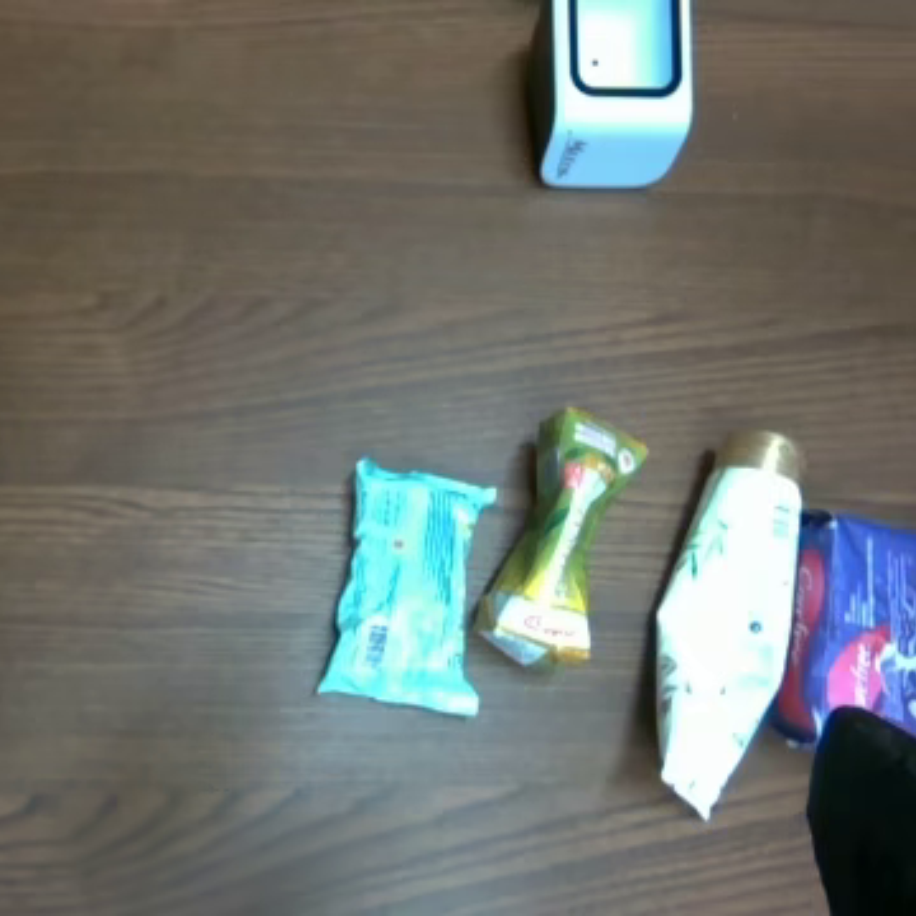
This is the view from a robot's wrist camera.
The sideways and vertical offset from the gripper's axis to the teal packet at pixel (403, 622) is 21 millimeters to the right and 195 millimeters down.
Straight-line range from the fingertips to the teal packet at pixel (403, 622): 344 millimeters.
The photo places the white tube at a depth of 445 millimeters.
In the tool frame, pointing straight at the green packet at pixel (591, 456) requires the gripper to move down.
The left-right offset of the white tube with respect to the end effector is 196 millimeters to the right.
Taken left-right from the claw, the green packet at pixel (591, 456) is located 119 millimeters to the right.
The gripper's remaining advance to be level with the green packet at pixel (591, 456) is 320 millimeters.
